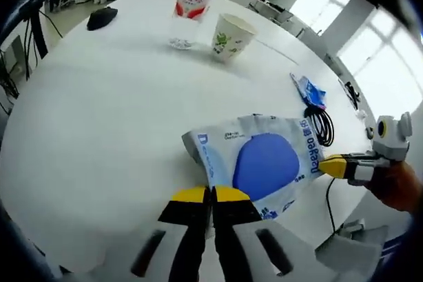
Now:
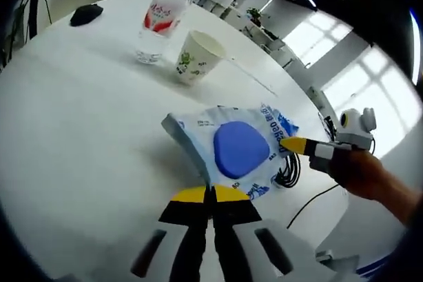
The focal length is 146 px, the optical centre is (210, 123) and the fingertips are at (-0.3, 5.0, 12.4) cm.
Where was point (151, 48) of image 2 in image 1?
[185, 34]
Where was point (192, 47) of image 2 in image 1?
[226, 28]
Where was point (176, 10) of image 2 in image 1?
out of view
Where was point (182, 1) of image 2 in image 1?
out of view
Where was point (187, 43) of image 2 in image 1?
[220, 25]
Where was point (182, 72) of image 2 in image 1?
[220, 51]
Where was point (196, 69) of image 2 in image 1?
[234, 47]
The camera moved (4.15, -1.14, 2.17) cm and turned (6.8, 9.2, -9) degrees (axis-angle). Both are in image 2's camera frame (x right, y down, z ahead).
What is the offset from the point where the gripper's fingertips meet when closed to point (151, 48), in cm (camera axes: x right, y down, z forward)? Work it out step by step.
In image 1: (185, 34)
Lens distortion: too large to triangulate
Depth ≈ 19.7 cm
Right of the camera ≈ -9.5 cm
Down from the camera ≈ -11.9 cm
From the fingertips = (right, down, depth) − fingertips = (-9.5, -11.9, 19.7) − (-0.3, 5.0, 12.4) = (-9.2, -16.9, 7.3) cm
If I closed now, would that point be between the fingertips? no
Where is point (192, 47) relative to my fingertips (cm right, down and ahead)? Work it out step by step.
In image 1: (226, 28)
Lens distortion: too large to triangulate
Depth ≈ 19.3 cm
Right of the camera ≈ -2.7 cm
Down from the camera ≈ -11.1 cm
From the fingertips = (right, down, depth) − fingertips = (-2.7, -11.1, 19.3) − (-0.3, 5.0, 12.4) = (-2.4, -16.1, 6.9) cm
If I closed now, would that point be between the fingertips? no
